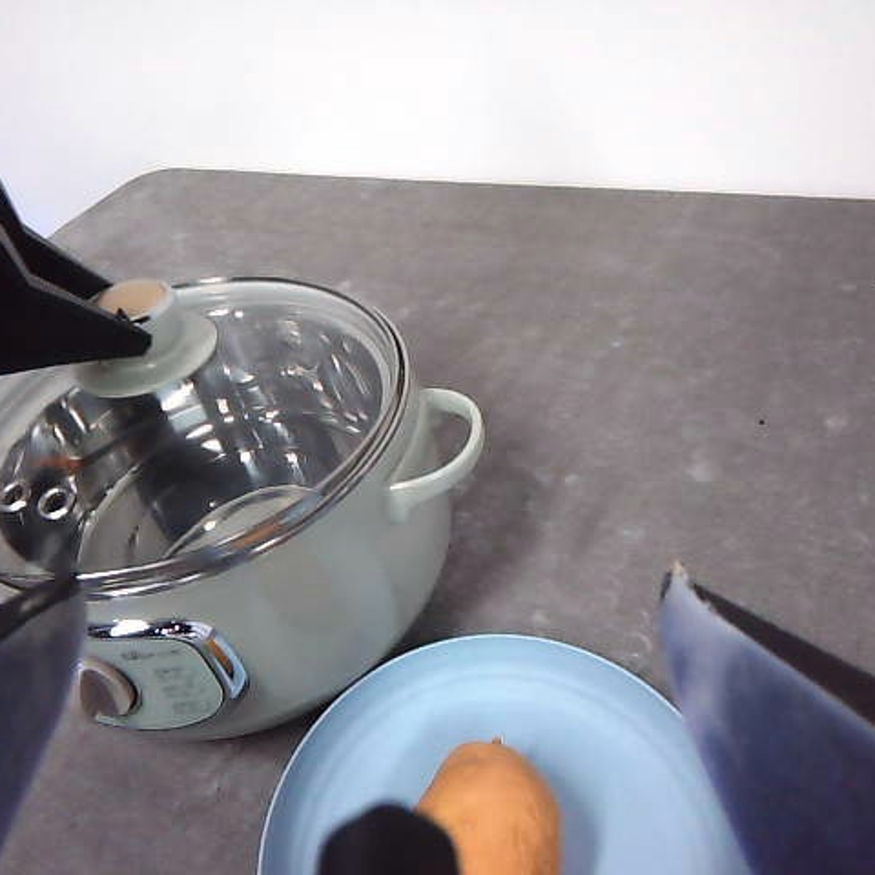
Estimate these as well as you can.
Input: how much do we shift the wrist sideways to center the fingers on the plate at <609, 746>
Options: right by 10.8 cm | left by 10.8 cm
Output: right by 10.8 cm
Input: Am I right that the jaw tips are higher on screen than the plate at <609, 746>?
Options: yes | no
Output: yes
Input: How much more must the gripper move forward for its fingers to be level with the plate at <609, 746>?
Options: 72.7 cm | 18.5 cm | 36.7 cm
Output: 18.5 cm
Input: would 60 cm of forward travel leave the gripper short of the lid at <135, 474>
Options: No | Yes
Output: No
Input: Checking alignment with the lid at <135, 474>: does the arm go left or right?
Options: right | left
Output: left
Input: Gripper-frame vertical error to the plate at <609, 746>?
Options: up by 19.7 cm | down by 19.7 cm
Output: down by 19.7 cm
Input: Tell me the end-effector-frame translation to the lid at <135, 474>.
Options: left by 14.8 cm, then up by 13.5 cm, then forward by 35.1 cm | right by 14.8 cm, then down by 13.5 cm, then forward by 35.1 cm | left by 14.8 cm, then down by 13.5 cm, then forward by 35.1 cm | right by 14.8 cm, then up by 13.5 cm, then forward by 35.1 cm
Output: left by 14.8 cm, then down by 13.5 cm, then forward by 35.1 cm
